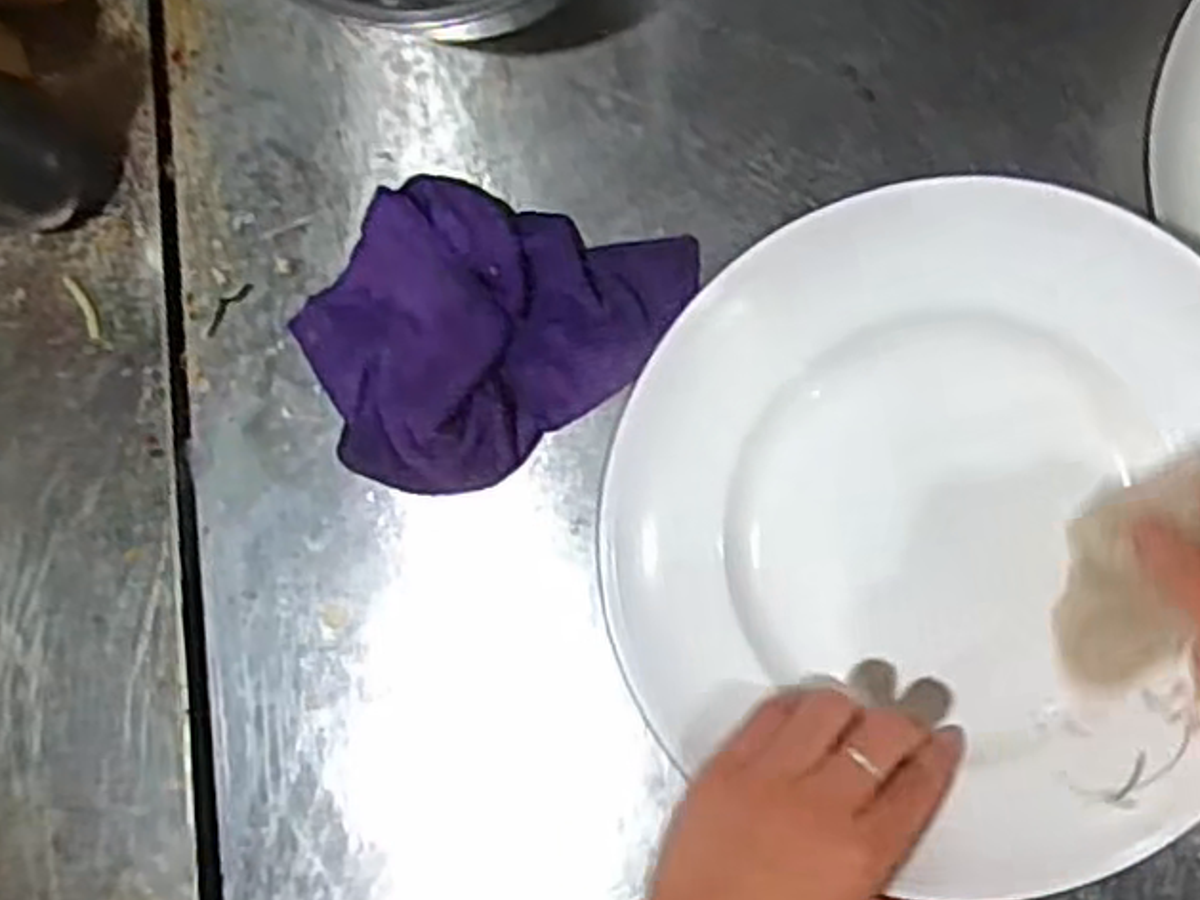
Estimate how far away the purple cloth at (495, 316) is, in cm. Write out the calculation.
Endpoints: (290, 321), (676, 318)
True size ~ 20.0 cm
Size in the image = sqrt((676 - 290)**2 + (321 - 318)**2) = 386 px
Focal length ~ 1170 px
Distance from the camera = focal length * true size / size in the image = 1170 * 20.0 / 386 = 60.6 cm
